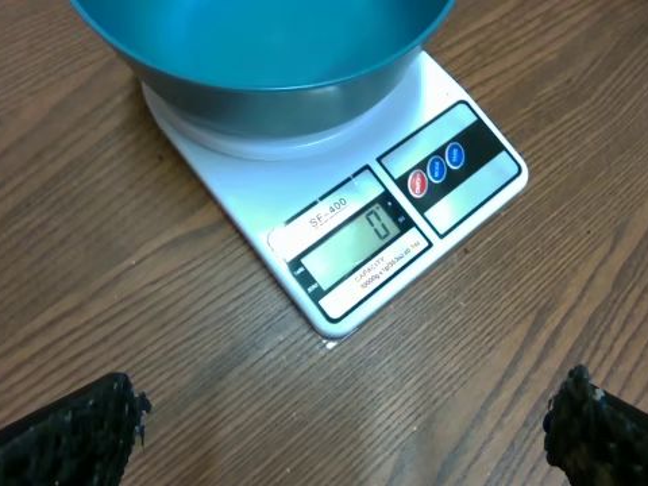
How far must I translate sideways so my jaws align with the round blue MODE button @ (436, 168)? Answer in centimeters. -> Right: 4.6 cm.
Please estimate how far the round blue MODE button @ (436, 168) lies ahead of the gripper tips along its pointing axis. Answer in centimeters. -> 16.5 cm.
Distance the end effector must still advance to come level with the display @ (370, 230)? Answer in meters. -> 0.137 m.
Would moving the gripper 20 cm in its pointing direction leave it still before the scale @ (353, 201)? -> No.
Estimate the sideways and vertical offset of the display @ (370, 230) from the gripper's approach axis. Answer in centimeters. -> Right: 0.9 cm, then down: 2.1 cm.
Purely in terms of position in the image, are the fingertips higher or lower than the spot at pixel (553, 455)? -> Higher.
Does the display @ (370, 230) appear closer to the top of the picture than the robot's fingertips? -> Yes.
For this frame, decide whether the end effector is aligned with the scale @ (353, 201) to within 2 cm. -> Yes.
